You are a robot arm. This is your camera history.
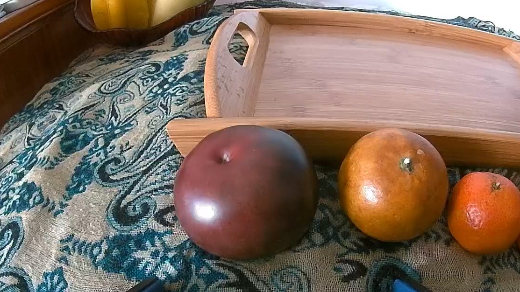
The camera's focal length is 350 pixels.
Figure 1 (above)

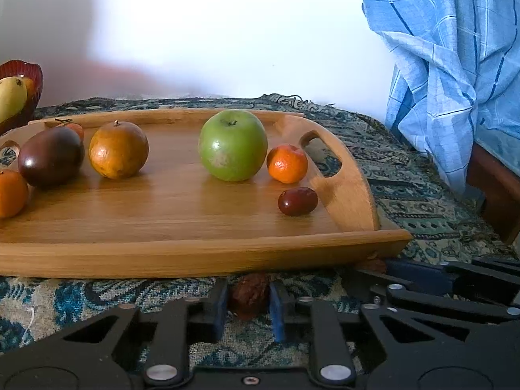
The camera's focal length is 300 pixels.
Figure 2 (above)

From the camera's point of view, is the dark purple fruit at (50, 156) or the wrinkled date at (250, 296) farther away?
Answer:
the dark purple fruit
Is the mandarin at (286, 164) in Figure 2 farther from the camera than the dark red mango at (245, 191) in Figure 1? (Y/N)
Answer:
Y
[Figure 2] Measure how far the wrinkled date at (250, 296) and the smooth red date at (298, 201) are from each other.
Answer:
9.5 centimeters
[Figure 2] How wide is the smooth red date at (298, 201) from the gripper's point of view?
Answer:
2.1 centimeters
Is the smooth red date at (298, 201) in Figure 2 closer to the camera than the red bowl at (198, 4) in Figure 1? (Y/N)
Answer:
Y
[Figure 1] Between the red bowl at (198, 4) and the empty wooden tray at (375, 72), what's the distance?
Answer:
26.5 centimeters
